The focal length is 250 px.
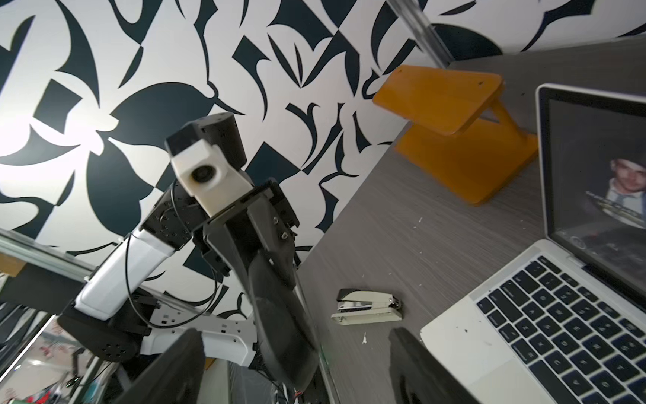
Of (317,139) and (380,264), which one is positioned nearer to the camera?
(380,264)

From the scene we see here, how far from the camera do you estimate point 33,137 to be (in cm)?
49.5

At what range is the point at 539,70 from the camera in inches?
19.56

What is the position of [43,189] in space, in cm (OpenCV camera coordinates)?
(-67.0, -2.9, 53.5)

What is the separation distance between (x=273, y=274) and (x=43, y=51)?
68.9 cm

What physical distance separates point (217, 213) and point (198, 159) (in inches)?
2.71

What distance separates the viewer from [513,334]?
334 mm

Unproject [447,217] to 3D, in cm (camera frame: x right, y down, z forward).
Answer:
(22.6, 2.6, 48.5)

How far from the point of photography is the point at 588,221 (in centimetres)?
27.9

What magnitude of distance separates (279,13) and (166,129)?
0.379m

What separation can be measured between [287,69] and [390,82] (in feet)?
0.844

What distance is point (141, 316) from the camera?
387 millimetres

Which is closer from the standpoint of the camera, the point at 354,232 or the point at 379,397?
the point at 379,397

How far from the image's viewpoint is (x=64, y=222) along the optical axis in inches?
22.57

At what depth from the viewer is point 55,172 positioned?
0.532 metres

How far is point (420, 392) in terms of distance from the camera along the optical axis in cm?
7.7

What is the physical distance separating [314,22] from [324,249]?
0.552 metres

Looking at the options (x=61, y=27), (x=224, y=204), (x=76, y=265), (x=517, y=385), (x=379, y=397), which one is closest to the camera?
(x=224, y=204)

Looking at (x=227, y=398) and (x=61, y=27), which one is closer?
(x=61, y=27)

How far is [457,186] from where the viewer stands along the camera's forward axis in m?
0.491

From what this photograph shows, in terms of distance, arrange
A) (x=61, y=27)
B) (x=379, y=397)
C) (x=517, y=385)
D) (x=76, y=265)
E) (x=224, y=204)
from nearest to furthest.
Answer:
(x=224, y=204) → (x=517, y=385) → (x=379, y=397) → (x=61, y=27) → (x=76, y=265)

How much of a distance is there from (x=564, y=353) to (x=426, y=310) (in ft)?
0.529

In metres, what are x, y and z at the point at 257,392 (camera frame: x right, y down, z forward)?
(-0.167, 0.444, 0.622)
